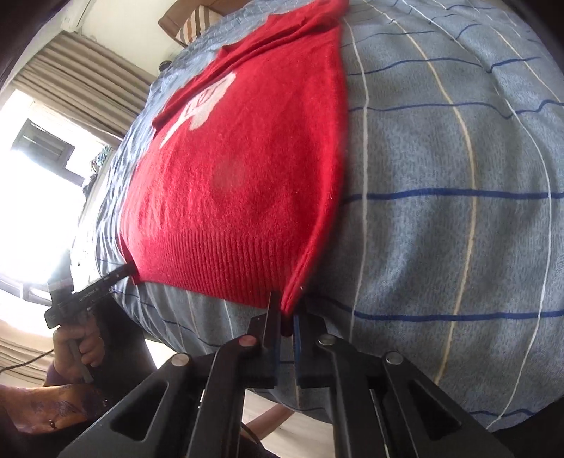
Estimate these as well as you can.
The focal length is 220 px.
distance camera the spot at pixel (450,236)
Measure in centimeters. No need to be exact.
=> 6 cm.
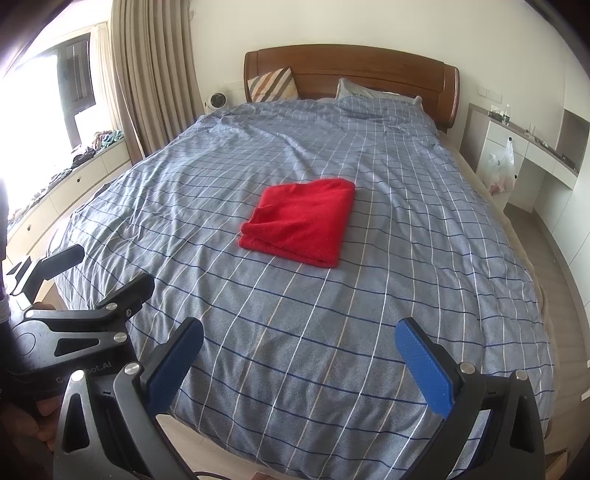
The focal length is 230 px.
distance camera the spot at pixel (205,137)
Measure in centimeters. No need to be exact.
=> 97 cm.
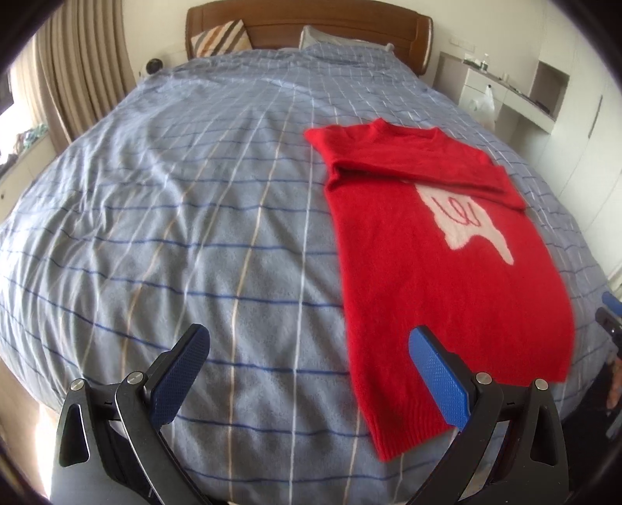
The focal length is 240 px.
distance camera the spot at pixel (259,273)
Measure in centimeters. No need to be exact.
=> 19 cm.
